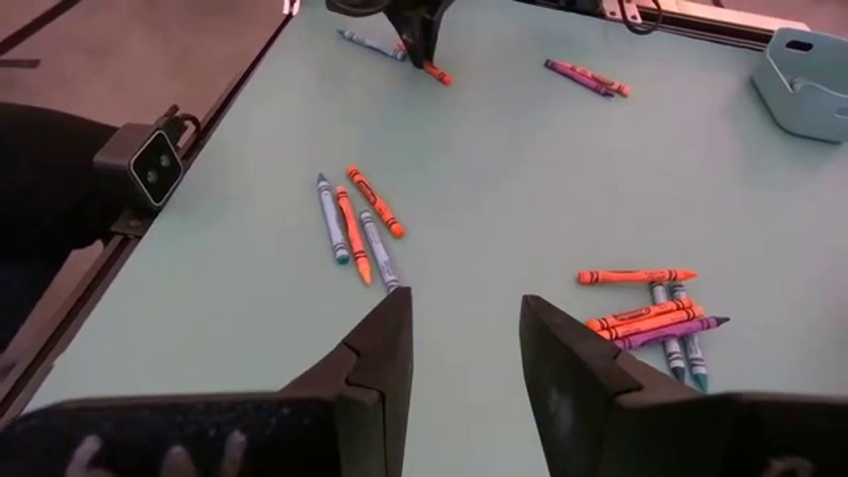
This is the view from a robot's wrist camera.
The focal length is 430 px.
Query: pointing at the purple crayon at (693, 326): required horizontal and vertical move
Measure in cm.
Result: right 17.3 and down 10.6
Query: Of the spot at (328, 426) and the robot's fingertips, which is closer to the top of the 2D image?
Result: The robot's fingertips.
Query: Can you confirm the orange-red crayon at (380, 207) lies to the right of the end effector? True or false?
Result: False.
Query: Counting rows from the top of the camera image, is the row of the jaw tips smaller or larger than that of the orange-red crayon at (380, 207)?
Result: Larger.
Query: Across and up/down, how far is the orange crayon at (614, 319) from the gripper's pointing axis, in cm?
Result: right 11.9 and down 10.3
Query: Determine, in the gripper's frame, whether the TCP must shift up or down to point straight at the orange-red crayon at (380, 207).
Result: down
